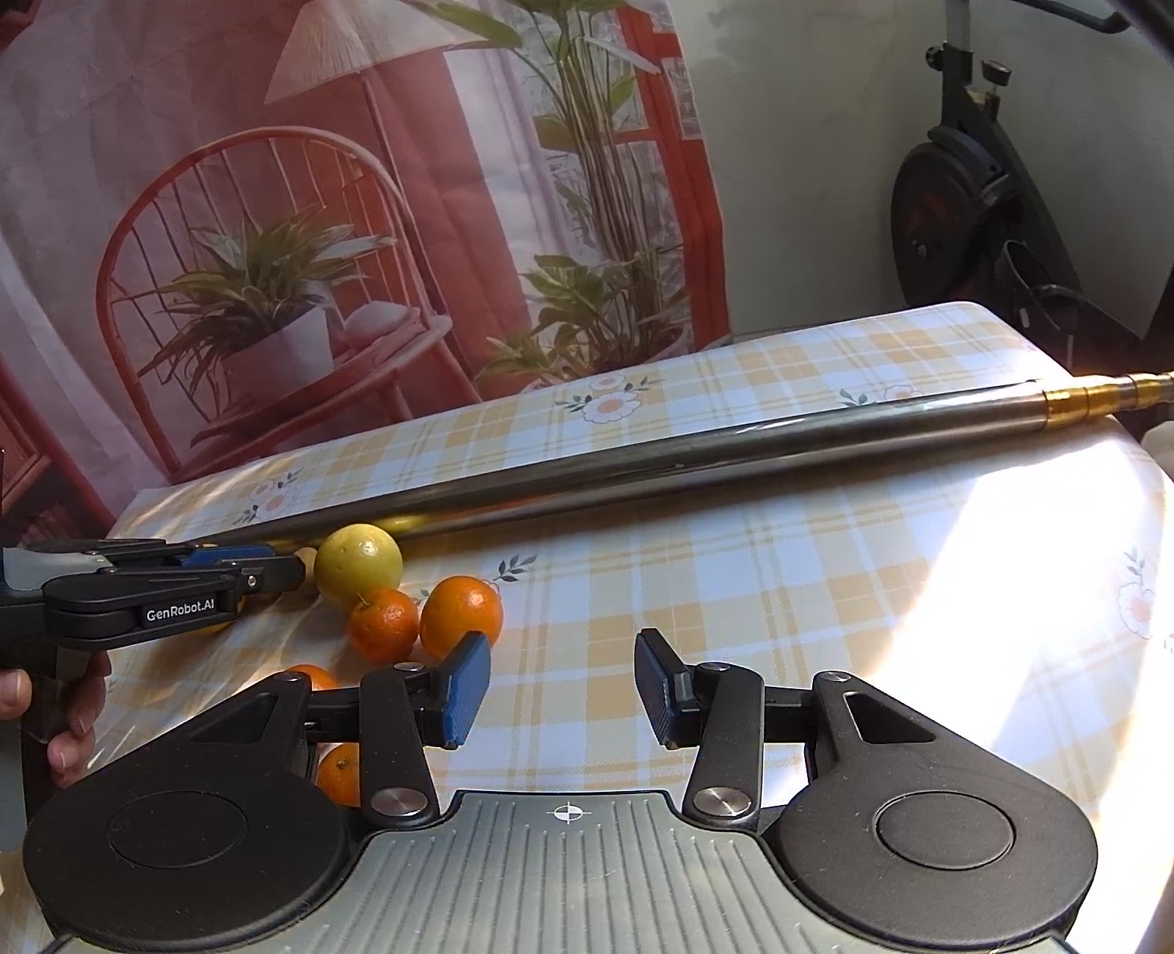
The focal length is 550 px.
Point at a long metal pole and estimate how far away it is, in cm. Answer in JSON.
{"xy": [654, 468], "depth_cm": 26.1}
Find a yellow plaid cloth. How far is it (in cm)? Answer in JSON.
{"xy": [1000, 588], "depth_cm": 17.7}
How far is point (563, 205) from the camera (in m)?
0.675
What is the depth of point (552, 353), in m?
0.794
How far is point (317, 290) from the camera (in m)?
0.569
